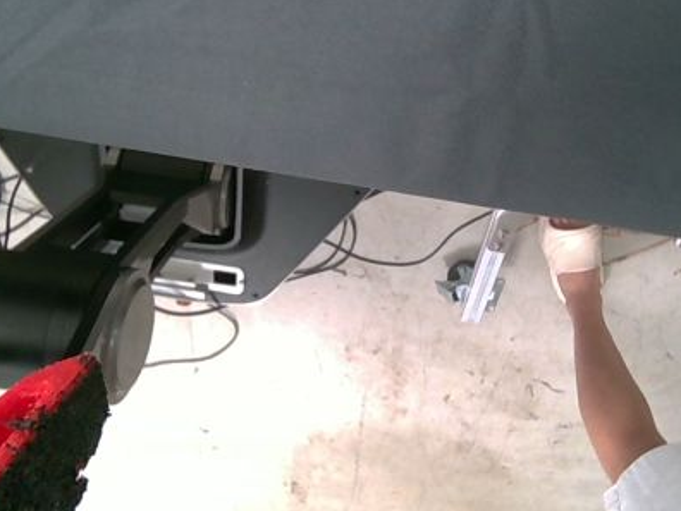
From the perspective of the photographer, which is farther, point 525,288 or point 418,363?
point 418,363

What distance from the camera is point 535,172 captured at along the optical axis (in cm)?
26.5

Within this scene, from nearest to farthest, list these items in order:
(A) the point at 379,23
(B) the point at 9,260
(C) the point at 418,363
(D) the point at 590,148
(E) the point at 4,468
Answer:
1. (E) the point at 4,468
2. (A) the point at 379,23
3. (D) the point at 590,148
4. (B) the point at 9,260
5. (C) the point at 418,363

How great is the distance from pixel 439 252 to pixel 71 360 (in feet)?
4.299

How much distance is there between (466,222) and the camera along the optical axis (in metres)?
1.326

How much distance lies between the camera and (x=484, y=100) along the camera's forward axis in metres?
0.249

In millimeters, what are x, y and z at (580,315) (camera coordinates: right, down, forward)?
(384, 96, 1049)

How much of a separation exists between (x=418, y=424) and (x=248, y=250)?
928mm

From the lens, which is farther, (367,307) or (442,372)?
(442,372)

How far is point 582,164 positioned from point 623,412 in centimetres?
76.9

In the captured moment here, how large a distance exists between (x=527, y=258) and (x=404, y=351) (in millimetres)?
383

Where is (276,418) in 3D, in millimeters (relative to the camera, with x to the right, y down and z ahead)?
(-168, 430, 1781)

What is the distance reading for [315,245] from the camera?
100.2 cm

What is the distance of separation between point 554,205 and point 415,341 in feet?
4.280

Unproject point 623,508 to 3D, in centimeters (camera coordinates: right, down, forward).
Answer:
(37.7, 33.7, 87.8)

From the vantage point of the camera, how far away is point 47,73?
25.9 centimetres

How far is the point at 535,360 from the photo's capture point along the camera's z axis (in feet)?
5.149

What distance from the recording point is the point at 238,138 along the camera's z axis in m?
0.269

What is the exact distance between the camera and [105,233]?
0.810 meters

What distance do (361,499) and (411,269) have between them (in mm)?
909

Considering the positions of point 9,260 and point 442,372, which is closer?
point 9,260

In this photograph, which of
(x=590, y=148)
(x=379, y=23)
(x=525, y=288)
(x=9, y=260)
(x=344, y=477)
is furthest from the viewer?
(x=344, y=477)

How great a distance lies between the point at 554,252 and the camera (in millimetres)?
1201
